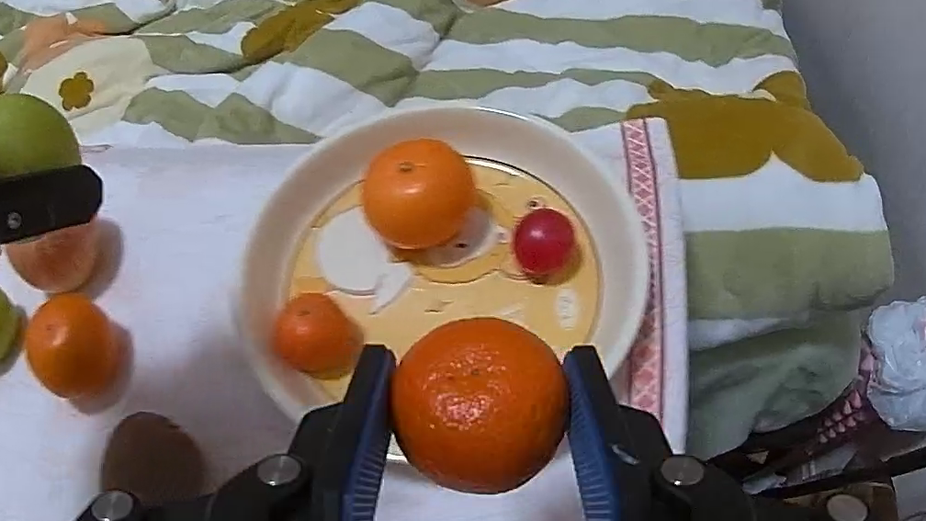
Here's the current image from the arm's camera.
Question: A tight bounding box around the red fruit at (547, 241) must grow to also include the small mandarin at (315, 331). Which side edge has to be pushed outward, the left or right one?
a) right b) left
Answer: b) left

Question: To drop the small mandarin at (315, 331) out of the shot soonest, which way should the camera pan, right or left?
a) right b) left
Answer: a) right

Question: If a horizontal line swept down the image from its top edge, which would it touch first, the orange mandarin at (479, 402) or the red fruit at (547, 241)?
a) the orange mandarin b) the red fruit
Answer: b) the red fruit

